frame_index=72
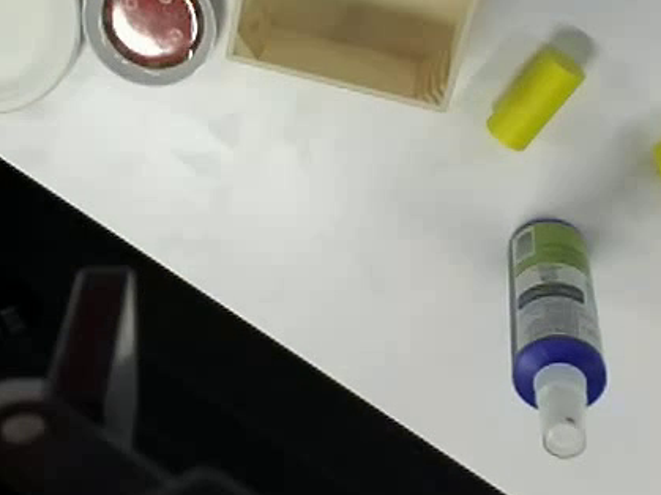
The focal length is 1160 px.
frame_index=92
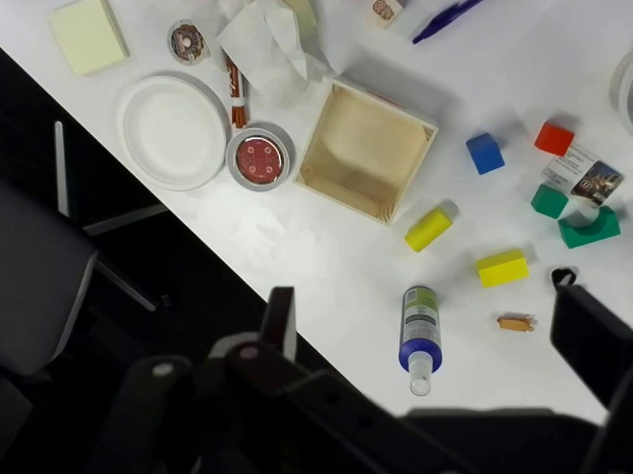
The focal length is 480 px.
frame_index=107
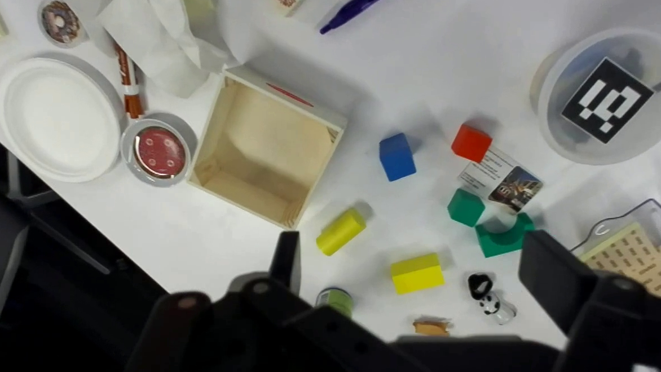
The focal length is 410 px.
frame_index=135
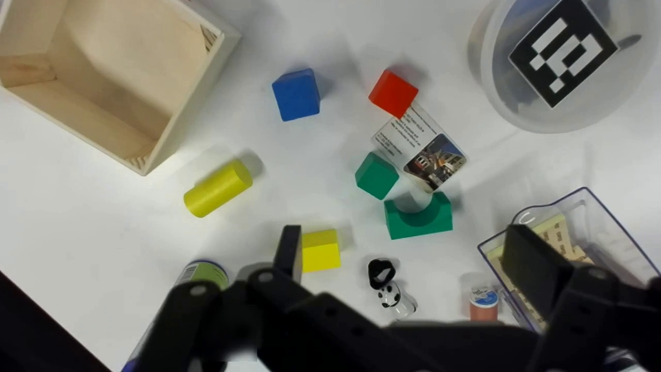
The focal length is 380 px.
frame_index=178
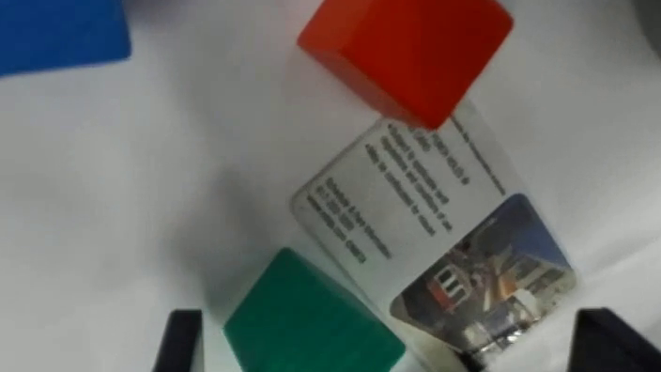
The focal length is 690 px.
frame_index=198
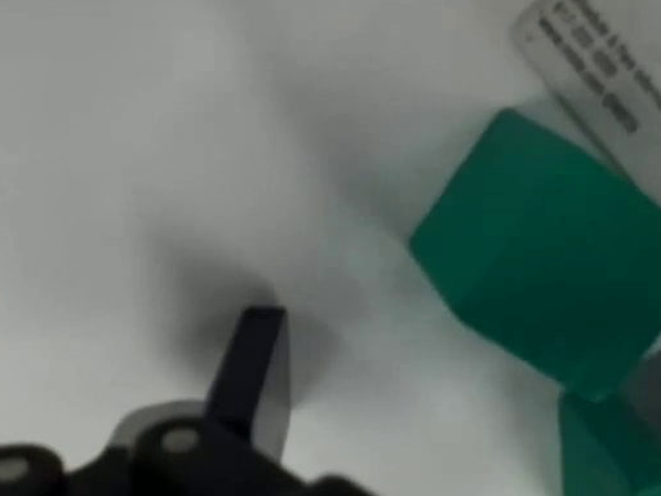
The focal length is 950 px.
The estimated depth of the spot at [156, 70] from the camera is 140 mm.
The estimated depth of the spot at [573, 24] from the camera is 145 mm.
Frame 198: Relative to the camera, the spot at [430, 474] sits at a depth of 171 mm.
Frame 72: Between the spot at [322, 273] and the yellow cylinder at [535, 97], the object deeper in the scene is the spot at [322, 273].
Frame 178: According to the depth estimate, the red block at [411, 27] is 144 mm from the camera.
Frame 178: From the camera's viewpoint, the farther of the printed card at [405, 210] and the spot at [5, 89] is the printed card at [405, 210].
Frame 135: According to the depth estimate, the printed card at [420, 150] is 361 mm from the camera.
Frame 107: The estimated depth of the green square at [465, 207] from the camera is 460 mm.
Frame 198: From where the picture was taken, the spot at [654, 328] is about 131 mm away.
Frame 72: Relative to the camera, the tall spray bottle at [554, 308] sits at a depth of 670 mm.
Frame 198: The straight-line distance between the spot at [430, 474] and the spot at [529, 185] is 67 mm.
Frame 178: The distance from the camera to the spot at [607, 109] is 201 mm.
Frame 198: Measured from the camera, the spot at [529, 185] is 126 mm away.
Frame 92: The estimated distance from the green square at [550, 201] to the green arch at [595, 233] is 68 mm.
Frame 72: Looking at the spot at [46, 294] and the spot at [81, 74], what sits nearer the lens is the spot at [81, 74].
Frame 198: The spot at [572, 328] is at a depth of 129 mm.
